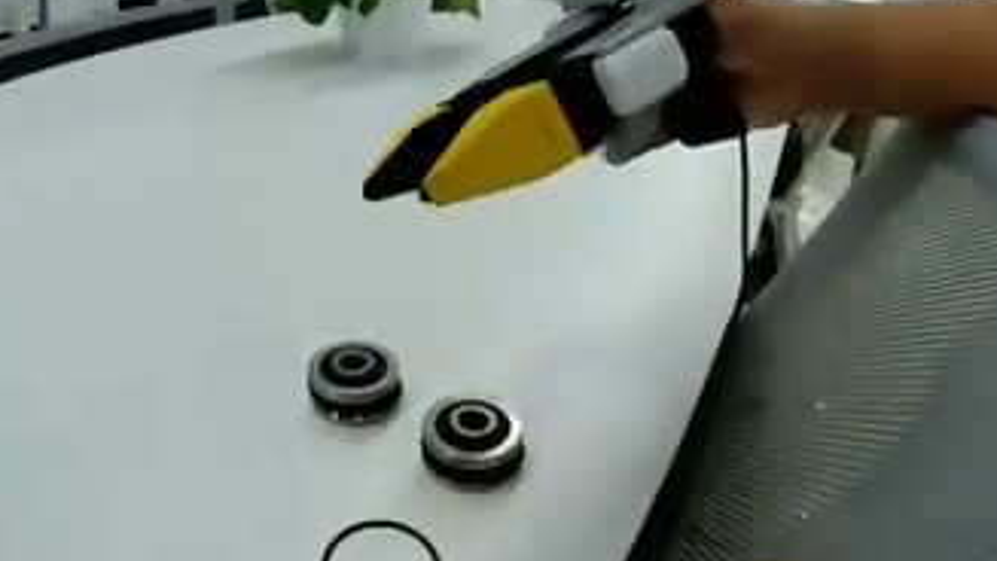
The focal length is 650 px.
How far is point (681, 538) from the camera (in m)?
0.254
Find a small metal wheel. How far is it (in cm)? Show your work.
Position in the image: (471, 440)
Edges: (422, 442), (522, 442)
Size in pixels = 522 − 422 = 100 px
Actual size ≈ 4.1 cm
Distance from the camera = focal length × actual size / size in pixels = 650 × 4.1 / 100 = 26.6 cm
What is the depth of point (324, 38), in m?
1.156
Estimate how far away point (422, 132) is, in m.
0.235
